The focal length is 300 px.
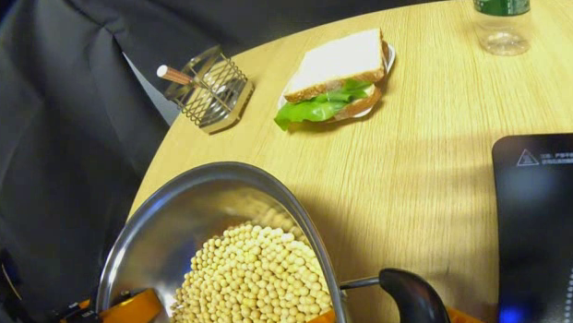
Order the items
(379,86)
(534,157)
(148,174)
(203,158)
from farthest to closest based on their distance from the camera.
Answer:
(148,174) → (203,158) → (379,86) → (534,157)

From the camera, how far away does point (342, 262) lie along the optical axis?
0.218 m

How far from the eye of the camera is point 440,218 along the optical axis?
193 mm

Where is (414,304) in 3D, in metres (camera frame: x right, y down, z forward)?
(0.048, 0.065, 0.098)

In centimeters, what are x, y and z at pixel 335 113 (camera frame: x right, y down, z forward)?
(4.7, -5.5, 28.9)

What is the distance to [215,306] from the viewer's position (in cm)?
23.0

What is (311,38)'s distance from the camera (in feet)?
1.679

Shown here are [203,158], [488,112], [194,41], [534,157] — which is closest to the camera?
[534,157]

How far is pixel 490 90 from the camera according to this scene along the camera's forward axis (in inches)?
9.23

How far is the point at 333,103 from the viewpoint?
293 millimetres

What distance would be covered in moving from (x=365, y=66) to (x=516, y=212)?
0.219 metres

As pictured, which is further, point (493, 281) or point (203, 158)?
point (203, 158)

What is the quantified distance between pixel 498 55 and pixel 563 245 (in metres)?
0.270

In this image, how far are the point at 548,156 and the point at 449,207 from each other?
0.089m

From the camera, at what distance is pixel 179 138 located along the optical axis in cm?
53.9

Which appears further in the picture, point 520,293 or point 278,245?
point 278,245

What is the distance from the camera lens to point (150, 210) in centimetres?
25.7

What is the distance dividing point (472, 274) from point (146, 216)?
0.279m

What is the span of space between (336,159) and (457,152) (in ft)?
0.382

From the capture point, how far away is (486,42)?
259 millimetres

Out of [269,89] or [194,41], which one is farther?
[194,41]

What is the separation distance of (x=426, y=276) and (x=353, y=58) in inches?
10.30

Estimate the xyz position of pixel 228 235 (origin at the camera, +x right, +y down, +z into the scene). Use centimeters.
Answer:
(-5.6, 7.3, 26.0)
